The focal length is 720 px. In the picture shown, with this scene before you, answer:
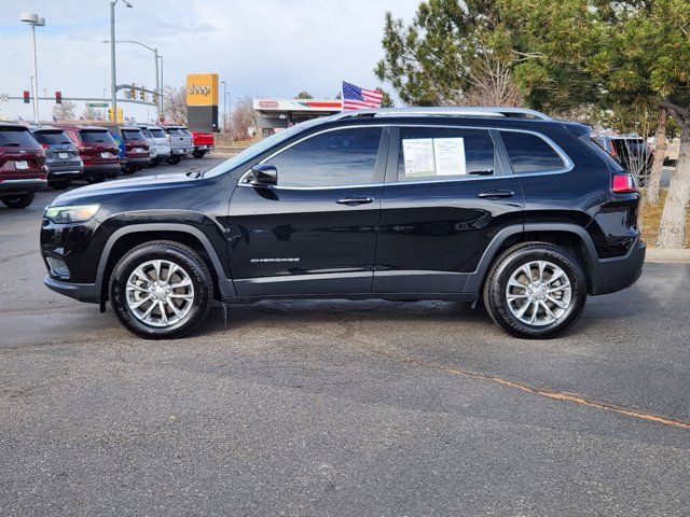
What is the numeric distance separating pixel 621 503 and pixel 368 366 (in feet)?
7.11

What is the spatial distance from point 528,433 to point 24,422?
9.21ft

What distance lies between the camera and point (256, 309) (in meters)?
6.85

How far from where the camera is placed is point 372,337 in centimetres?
588

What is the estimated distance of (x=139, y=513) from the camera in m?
3.10

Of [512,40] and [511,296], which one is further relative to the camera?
[512,40]

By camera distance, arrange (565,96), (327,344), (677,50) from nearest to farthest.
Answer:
(327,344) → (677,50) → (565,96)

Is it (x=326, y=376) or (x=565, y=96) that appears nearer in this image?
(x=326, y=376)

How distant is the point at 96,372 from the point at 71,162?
16264 mm

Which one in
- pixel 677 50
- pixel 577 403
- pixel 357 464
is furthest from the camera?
pixel 677 50

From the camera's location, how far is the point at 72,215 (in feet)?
18.8

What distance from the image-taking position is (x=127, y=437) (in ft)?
12.7

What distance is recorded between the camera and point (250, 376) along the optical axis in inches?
191

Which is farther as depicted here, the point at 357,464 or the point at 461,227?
the point at 461,227

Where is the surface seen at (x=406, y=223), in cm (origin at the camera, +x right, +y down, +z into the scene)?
(49, -28, 574)

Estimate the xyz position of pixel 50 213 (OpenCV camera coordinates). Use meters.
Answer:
(-2.40, -0.36, 5.87)

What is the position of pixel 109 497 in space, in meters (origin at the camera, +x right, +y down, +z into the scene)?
(-1.06, 1.07, 3.24)

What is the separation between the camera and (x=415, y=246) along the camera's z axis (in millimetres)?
5770

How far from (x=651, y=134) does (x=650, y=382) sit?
25377mm

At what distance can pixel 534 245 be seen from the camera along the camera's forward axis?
587cm

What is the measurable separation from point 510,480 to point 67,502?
2025 mm

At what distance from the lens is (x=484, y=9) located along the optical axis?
19.0 meters

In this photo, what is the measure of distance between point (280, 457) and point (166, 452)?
0.59 m
